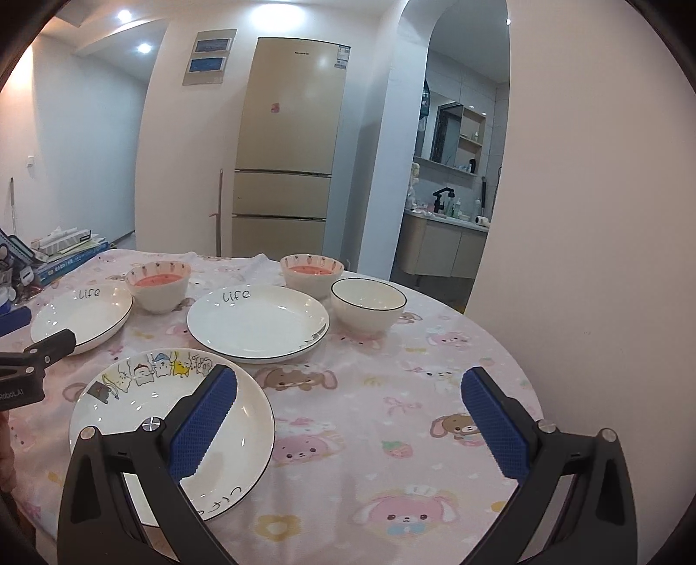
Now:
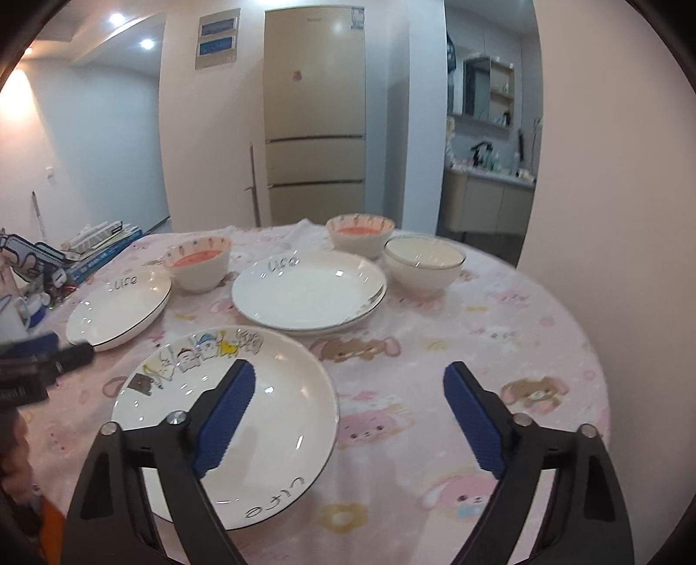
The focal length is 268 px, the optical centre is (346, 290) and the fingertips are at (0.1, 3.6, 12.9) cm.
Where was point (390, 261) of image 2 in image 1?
[336, 301]
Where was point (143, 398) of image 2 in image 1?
[101, 405]
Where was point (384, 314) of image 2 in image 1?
[326, 350]
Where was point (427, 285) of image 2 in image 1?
[369, 325]
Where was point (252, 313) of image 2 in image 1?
[204, 339]
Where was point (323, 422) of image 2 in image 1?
[261, 442]
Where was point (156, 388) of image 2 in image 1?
[113, 397]
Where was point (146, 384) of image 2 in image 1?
[104, 393]
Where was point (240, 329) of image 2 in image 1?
[192, 352]
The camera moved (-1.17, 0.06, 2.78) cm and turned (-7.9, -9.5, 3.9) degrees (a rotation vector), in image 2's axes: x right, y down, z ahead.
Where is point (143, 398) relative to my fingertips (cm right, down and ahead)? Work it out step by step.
Match in image 1: (101, 405)
Lens distortion: too large to triangulate
Depth by eye ≈ 18.2 cm
Right of the camera ≈ -19.1 cm
Down from the camera ≈ 10.2 cm
Offset = (right, down, depth) − fingertips = (-19.1, 10.2, 18.2) − (0.1, 3.6, 12.9) = (-19.2, 6.6, 5.3) cm
Between the fingers? no
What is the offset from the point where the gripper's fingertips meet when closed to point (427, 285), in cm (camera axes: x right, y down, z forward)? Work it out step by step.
Match in image 1: (369, 325)
Lens distortion: too large to triangulate
Depth by eye ≈ 33.8 cm
Right of the camera ≈ 10.5 cm
Down from the camera ≈ -0.7 cm
Offset = (right, down, depth) − fingertips = (10.5, -0.7, 33.8) − (0.1, 3.6, 12.9) = (10.4, -4.3, 20.9) cm
Between the fingers? no
